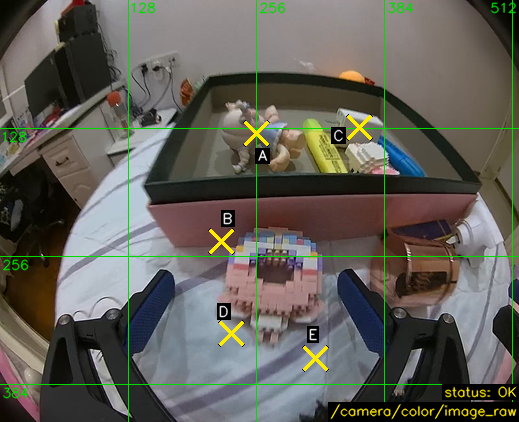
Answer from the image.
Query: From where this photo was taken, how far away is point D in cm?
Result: 9.8cm
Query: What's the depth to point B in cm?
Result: 12.9cm
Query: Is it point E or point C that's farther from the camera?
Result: Point C
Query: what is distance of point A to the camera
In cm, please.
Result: 16.3cm
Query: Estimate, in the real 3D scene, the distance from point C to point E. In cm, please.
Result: 20.5cm
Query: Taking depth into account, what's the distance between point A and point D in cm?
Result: 15.2cm
